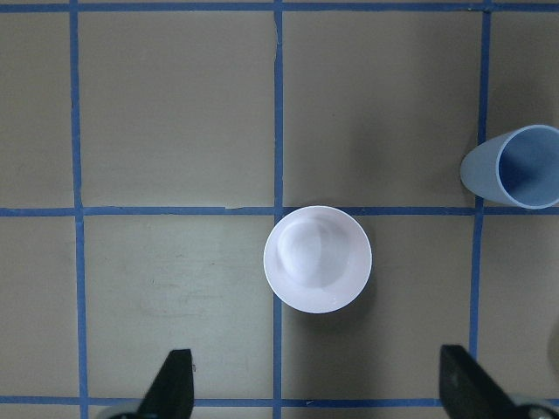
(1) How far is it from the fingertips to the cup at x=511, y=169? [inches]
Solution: About 16.1 in
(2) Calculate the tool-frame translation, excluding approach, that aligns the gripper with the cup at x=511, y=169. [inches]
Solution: Right 9.8 in and up 2.8 in
